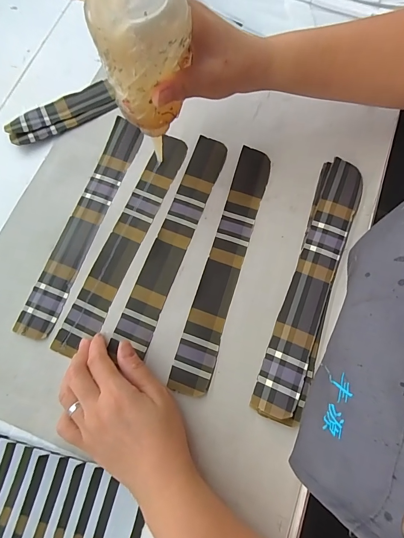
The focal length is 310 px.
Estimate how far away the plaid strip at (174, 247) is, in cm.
32.8
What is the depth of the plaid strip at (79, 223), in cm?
33.6
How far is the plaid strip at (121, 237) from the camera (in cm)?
33.0
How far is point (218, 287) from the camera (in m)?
0.310
